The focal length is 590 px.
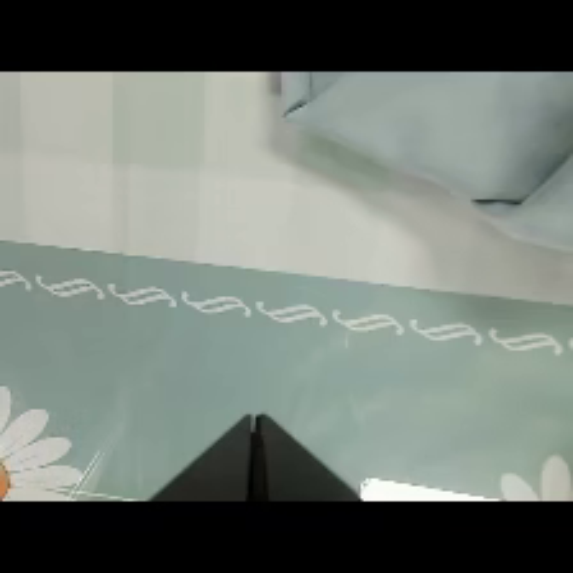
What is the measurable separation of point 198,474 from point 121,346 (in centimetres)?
16.8

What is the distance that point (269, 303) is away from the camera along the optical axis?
28.8 cm

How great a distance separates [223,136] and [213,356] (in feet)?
0.353

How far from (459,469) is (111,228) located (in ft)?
0.710

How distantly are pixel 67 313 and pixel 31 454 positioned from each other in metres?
0.089

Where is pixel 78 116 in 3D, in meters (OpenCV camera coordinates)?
(-0.076, -0.090, 0.262)

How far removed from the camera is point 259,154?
26.1cm

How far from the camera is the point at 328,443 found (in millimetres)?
310

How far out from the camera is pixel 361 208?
0.871 feet

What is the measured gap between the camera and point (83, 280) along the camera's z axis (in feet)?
0.961

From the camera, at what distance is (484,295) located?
275mm

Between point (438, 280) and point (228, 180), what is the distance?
0.107 meters

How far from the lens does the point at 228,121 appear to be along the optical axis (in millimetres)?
257

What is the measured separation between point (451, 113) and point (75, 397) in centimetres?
23.0

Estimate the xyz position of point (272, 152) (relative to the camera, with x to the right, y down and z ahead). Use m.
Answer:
(0.010, -0.074, 0.260)

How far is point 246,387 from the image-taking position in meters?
0.303

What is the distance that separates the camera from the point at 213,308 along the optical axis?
291 millimetres

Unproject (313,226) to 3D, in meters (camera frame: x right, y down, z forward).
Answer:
(0.030, -0.042, 0.270)
